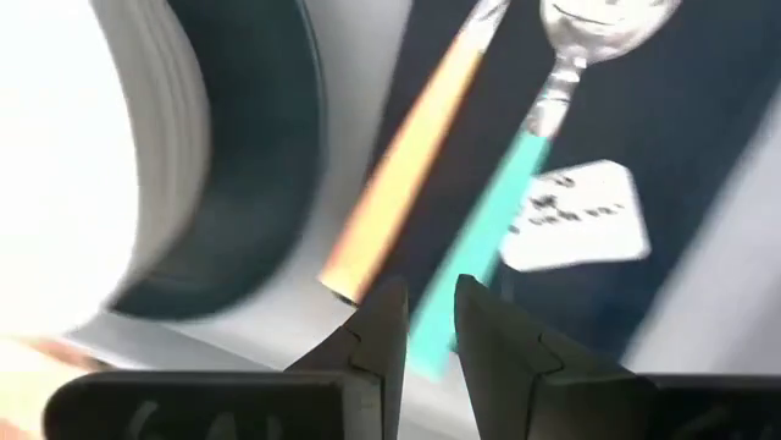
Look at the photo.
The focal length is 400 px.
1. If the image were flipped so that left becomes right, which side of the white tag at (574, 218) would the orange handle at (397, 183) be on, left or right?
Right.
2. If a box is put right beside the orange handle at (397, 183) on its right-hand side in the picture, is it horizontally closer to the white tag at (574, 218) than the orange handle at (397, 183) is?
Yes.
